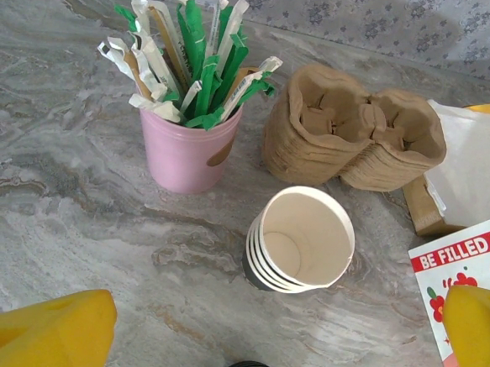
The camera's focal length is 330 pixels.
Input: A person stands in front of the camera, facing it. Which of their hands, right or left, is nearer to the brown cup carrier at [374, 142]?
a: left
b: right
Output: a: left
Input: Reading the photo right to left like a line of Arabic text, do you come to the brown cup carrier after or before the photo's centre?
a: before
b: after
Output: a: before
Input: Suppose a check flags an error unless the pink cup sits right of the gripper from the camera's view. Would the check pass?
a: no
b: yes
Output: a: no
